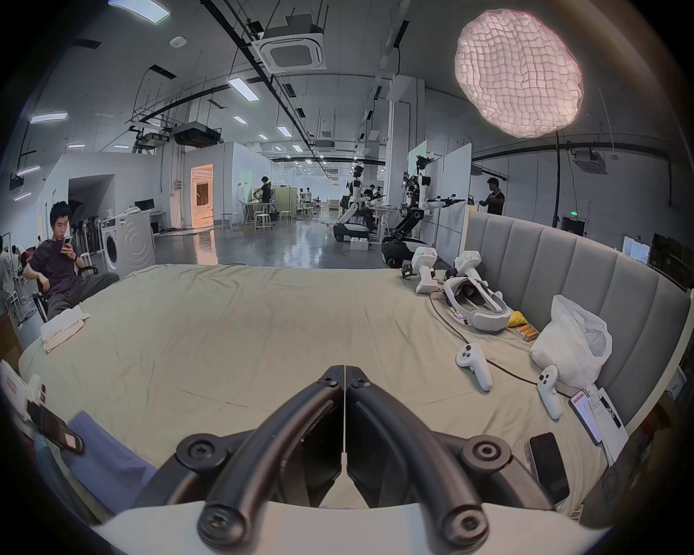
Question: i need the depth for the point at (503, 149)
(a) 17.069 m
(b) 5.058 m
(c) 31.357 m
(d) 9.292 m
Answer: (b) 5.058 m

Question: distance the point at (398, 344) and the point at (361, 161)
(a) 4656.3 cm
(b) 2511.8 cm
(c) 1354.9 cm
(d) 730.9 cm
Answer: (d) 730.9 cm

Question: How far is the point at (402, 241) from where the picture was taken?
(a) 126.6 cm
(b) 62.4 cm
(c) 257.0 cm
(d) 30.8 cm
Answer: (c) 257.0 cm

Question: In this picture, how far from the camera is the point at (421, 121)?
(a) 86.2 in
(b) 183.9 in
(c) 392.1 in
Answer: (b) 183.9 in

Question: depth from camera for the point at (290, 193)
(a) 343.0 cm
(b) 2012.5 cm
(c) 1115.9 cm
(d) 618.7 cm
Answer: (d) 618.7 cm

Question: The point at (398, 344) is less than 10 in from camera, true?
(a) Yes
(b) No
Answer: (b) No

